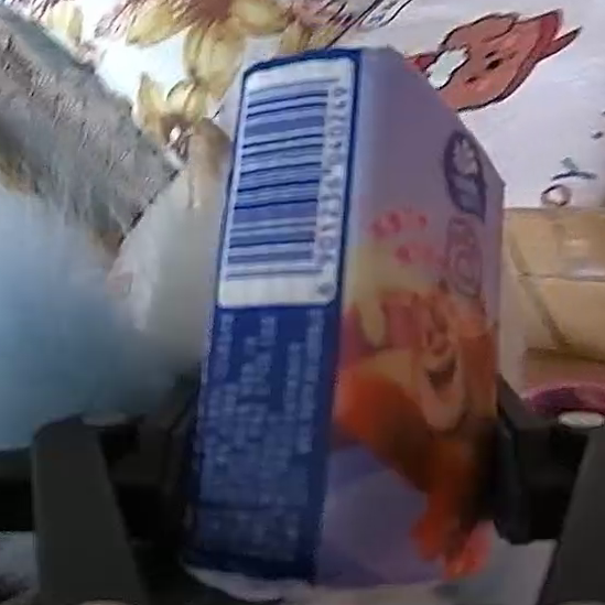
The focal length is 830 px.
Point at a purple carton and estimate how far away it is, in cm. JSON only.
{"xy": [348, 401], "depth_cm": 9.5}
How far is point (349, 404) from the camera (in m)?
0.095
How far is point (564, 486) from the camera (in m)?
0.095
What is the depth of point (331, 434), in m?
0.094
